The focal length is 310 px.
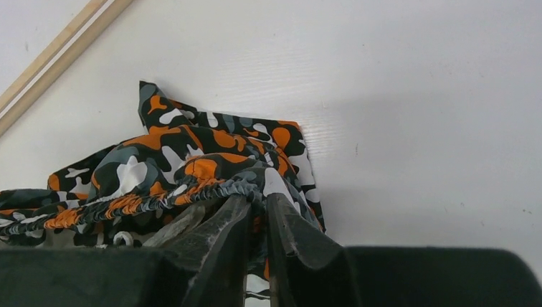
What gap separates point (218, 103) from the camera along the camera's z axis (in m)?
0.438

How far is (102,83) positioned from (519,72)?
22.35 inches

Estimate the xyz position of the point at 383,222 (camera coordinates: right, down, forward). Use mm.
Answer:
(138, 84, 382)

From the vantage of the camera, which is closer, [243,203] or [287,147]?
[243,203]

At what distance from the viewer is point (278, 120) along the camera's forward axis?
0.415m

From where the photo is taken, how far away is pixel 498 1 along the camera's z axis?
370 mm

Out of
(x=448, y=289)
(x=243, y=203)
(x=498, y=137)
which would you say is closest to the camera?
(x=448, y=289)

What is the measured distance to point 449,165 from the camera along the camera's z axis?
1.214 ft

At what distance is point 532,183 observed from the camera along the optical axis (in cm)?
35.2

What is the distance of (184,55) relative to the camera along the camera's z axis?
453mm

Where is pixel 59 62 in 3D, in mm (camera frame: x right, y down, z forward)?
(-334, -144, 478)

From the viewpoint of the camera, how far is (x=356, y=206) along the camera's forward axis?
0.390m

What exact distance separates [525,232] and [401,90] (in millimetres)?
211

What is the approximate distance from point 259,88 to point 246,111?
1.44 inches

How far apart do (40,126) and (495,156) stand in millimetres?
662

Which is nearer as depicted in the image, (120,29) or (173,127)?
(173,127)

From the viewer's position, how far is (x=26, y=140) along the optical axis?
50.7 cm

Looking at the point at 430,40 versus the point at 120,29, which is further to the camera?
the point at 120,29

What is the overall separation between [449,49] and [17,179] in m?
0.678

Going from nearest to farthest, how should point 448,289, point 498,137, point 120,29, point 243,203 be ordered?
point 448,289, point 243,203, point 498,137, point 120,29

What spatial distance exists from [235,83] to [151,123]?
4.97 inches

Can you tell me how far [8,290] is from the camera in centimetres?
3.0

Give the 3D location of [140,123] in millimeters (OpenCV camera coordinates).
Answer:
(-198, -46, 463)
